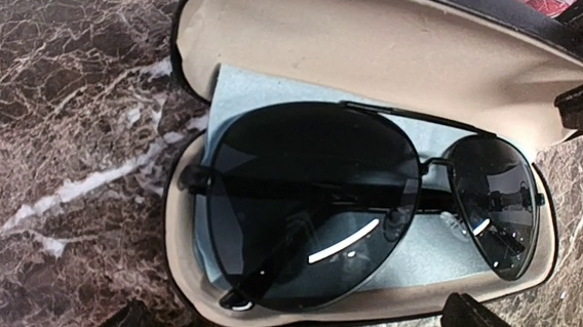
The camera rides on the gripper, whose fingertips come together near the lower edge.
Operator: Gripper-frame vertical error to the case seen at column 387, row 29? [centimeters]
Robot: up 8 cm
Operator: Left or right: where is the case seen at column 387, row 29 relative to the jaws?
Robot: right
